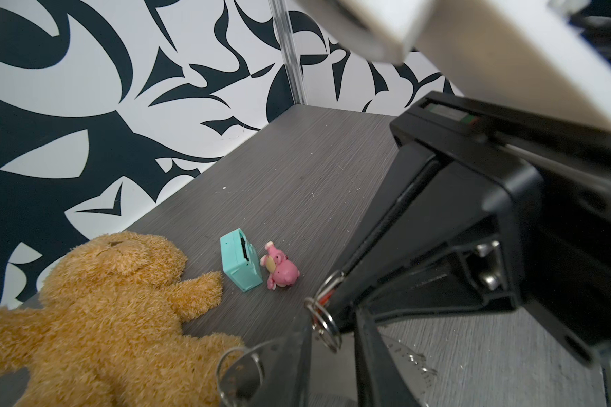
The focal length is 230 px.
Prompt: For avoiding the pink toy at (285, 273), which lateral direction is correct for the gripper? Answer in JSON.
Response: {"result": "right"}

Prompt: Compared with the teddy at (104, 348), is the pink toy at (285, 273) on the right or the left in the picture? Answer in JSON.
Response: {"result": "right"}

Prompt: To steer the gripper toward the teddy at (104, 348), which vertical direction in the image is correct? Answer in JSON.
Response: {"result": "down"}

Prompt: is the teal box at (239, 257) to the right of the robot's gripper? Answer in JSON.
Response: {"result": false}

